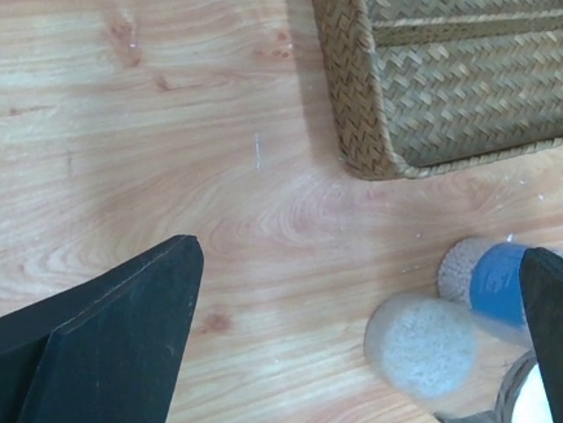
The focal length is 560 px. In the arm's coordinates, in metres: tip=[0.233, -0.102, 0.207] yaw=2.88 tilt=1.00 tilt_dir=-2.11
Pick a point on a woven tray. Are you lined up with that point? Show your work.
Woven tray: pixel (505, 42)
Going straight down, the gripper lands at: (227, 230)
Error right in the picture ≈ 0.198 m
Error up in the picture ≈ 0.140 m
Picture right, in the arm's axes = (cos(yaw), sin(yaw)) = (cos(2.88), sin(2.88)) = (-0.966, 0.259)
Picture up, in the arm's axes = (-sin(yaw), cos(yaw)) = (-0.259, -0.966)
Move = error right × picture right + error up × picture up = 0.198 × (-0.966, 0.259) + 0.140 × (-0.259, -0.966) = (-0.228, -0.084) m
New position = tip + move = (0.233, -0.102) + (-0.228, -0.084) = (0.005, -0.186) m
Distance to move = √((-0.228)² + (-0.084)²) = 0.243 m
Lined up (within 0.02 m)? 0.243 ≥ 0.02, so no
